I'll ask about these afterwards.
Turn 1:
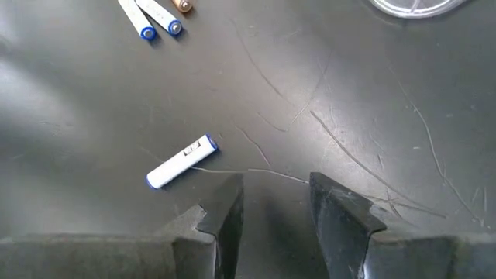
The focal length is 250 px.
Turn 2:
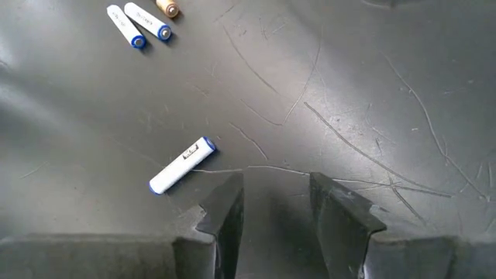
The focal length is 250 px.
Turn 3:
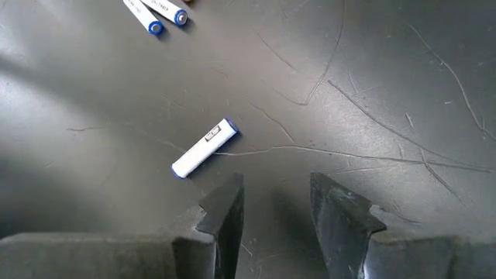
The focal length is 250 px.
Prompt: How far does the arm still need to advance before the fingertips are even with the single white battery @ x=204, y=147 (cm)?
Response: 3.4 centimeters.

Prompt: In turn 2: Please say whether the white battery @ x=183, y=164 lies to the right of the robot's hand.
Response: No.

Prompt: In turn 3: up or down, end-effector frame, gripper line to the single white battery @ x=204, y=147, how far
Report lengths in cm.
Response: 0.3 centimeters up.

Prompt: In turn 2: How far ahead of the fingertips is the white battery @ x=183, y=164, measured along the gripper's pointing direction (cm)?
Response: 3.1 centimeters.

